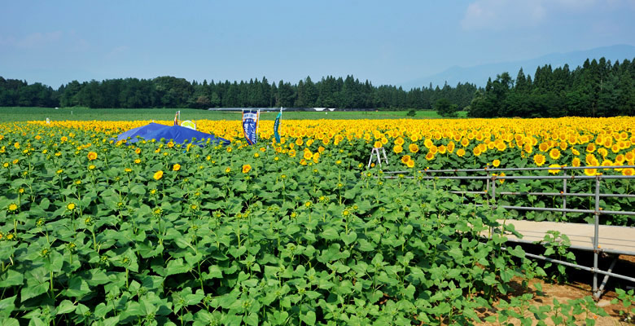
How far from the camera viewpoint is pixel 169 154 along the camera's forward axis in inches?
237

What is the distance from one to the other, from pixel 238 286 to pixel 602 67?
94.1 m

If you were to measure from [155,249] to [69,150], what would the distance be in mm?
5263

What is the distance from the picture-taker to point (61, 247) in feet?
8.91

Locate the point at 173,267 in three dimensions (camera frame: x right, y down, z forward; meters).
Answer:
(-1.05, 0.77, 2.81)

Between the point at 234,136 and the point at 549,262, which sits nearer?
the point at 549,262

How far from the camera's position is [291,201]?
181 inches

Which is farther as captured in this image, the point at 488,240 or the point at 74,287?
the point at 488,240

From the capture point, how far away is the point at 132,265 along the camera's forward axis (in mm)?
2695

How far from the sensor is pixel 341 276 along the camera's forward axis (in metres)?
3.37

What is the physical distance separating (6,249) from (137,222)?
34.9 inches

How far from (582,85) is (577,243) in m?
77.4

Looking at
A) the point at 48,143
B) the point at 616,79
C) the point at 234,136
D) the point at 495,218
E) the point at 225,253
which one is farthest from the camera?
the point at 616,79

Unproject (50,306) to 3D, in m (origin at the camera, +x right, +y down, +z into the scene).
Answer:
(-1.69, 0.91, 2.43)

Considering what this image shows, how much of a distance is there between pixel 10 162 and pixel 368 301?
5.16 metres

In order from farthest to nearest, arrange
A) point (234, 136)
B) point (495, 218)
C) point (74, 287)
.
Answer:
point (234, 136), point (495, 218), point (74, 287)

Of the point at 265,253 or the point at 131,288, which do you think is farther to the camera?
the point at 265,253

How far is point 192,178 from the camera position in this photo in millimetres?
4918

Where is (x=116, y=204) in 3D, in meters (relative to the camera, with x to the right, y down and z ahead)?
(-1.77, 0.37, 3.37)

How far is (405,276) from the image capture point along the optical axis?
3.47 metres

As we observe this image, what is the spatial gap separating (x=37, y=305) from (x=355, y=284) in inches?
87.2

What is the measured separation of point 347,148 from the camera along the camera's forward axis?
32.8 feet

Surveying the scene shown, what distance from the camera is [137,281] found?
284 cm
